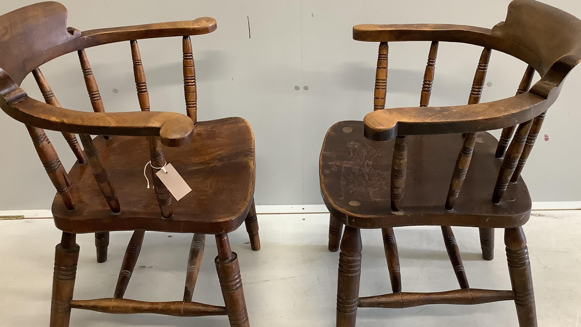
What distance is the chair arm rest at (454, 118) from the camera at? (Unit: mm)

1271 millimeters from the camera.

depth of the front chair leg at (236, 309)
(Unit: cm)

About 151.5 centimeters.

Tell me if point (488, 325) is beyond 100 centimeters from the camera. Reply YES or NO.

YES

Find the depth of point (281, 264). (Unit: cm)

It's about 195.6 centimeters away.

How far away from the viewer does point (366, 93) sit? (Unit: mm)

The depth is 1998 millimeters.

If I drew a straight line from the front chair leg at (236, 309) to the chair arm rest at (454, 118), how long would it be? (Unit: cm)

~64.0 centimeters

